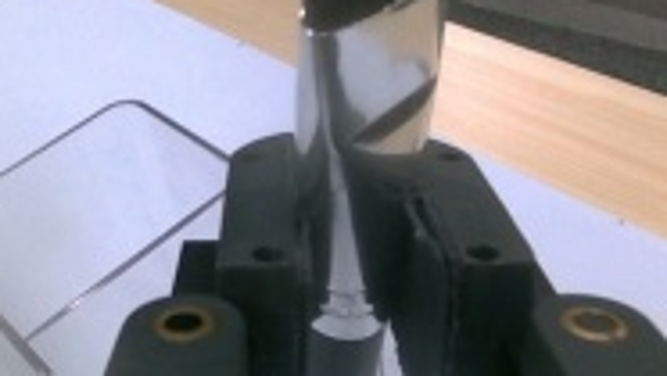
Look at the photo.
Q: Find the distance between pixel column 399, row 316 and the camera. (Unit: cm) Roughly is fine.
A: 9
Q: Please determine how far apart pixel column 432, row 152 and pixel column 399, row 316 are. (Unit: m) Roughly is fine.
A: 0.02
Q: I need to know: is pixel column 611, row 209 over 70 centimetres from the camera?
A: Nope.
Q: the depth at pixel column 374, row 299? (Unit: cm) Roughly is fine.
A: 9
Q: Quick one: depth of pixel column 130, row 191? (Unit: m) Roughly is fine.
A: 0.20
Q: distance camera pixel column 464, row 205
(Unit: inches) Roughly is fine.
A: 3
